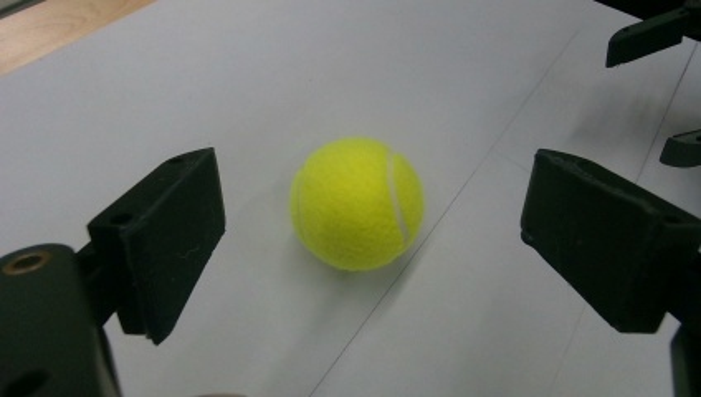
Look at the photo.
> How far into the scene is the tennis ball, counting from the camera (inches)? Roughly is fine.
6
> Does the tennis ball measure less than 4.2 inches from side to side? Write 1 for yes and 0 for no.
1
